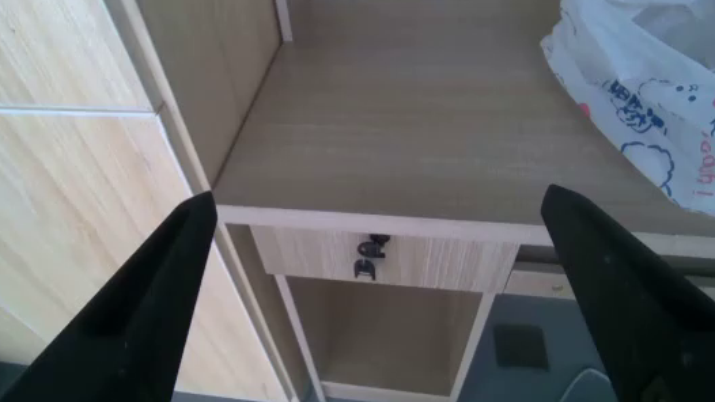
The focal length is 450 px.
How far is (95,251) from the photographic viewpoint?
534 mm

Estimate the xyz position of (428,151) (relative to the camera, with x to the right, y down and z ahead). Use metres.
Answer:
(0.076, -0.052, 0.487)

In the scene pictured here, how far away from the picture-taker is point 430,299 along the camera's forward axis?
98.2 centimetres

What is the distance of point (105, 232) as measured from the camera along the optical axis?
0.502 metres

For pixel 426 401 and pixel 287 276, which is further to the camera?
pixel 426 401

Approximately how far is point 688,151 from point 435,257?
0.237 meters

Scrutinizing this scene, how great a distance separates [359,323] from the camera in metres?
0.948

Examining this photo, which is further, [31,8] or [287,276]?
[287,276]

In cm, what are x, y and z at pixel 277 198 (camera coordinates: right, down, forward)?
(-8.0, -0.1, 44.8)

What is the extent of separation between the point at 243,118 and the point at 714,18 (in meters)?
0.448

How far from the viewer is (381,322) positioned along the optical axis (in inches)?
37.36

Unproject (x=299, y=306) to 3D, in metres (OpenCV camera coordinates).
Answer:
(-0.086, 0.159, 0.659)

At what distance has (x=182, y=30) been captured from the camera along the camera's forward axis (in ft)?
1.263

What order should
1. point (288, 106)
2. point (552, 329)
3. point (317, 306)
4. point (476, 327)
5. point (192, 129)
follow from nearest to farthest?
point (192, 129), point (288, 106), point (476, 327), point (317, 306), point (552, 329)

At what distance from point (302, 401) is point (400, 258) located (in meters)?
0.581

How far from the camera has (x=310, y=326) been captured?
29.15 inches

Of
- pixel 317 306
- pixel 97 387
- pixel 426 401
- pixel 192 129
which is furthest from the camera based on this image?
pixel 426 401

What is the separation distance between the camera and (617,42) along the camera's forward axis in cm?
42.2

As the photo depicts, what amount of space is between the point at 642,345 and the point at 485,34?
618mm

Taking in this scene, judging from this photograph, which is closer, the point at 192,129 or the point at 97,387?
the point at 97,387

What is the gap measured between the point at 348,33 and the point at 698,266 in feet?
1.644

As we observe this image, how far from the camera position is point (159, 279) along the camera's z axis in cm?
9.1

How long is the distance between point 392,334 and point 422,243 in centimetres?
52.1
